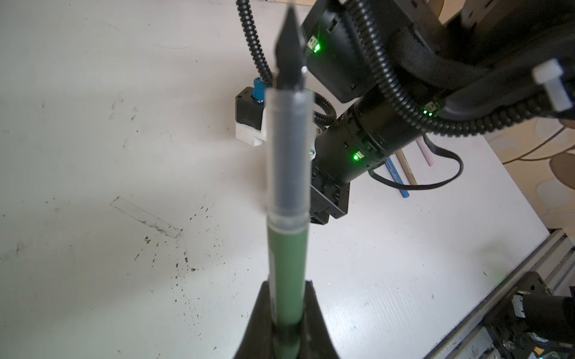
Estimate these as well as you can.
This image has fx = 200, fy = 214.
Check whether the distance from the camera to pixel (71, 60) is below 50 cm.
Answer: Yes.
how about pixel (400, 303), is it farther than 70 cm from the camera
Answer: No.
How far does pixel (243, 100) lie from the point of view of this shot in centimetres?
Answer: 19.3 cm.
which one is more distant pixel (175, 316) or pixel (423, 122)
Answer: Pixel (175, 316).
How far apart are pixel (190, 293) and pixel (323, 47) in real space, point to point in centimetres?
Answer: 26.2 cm.
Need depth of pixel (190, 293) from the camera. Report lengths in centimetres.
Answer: 22.9 cm.
